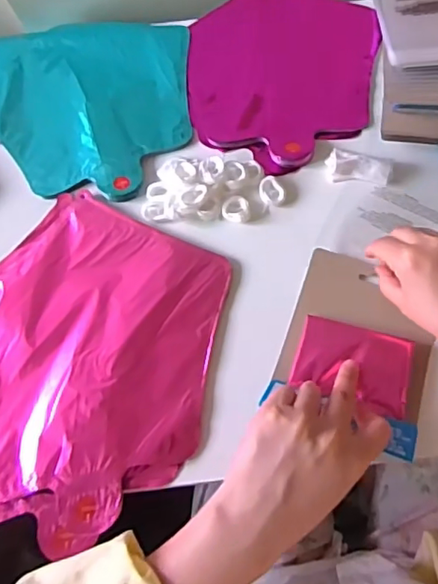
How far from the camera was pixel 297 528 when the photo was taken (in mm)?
346

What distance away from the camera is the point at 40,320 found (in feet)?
1.612

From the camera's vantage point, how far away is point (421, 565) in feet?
1.643

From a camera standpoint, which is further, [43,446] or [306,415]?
[43,446]

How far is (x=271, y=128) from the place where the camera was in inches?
20.47

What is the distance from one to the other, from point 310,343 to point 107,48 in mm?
405

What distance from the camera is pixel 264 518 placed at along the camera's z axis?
0.345 metres

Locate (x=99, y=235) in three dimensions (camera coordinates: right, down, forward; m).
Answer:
(-0.109, -0.054, 0.508)

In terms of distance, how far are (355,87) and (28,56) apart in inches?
14.75

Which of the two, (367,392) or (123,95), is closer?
(367,392)

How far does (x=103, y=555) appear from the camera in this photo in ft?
1.207

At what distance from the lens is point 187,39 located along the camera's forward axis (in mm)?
580

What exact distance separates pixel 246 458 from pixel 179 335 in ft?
0.437

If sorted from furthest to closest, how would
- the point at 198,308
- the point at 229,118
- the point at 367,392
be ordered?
the point at 229,118, the point at 198,308, the point at 367,392

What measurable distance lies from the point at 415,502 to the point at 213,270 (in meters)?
0.298

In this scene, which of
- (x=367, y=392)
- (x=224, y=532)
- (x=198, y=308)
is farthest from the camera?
(x=198, y=308)

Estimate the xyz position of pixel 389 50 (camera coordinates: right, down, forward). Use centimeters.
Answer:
(17.9, -25.3, 52.4)

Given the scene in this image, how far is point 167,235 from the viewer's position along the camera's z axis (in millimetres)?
500

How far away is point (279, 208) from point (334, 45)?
0.200 metres

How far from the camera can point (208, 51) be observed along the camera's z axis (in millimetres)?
566

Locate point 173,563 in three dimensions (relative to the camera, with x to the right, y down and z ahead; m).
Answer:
(-0.025, 0.156, 0.352)

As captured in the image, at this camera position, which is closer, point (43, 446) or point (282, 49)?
point (43, 446)

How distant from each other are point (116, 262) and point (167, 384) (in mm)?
119
